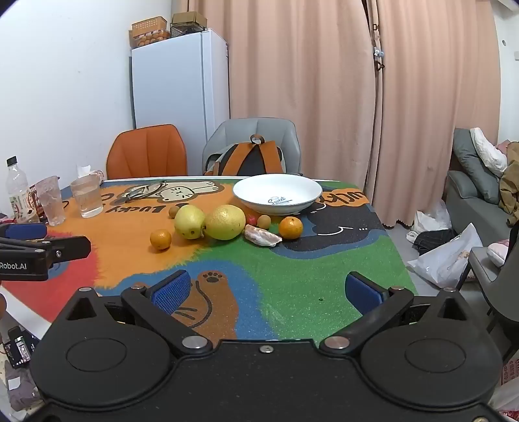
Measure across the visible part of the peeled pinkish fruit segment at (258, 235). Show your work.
Actual size ≈ 6.1 cm
Opposite edges: (244, 231), (277, 242)
Size in pixels = √((277 − 244)² + (242 − 231)²) = 35 px
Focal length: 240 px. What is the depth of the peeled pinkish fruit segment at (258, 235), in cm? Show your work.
Depth = focal length × actual size / size in pixels = 240 × 6.1 / 35 = 41.8 cm
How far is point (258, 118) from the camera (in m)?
1.15
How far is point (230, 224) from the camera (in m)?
0.40
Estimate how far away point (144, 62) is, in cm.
111.4
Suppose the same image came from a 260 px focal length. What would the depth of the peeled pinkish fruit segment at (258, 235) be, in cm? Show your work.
Depth = focal length × actual size / size in pixels = 260 × 6.1 / 35 = 45.3 cm
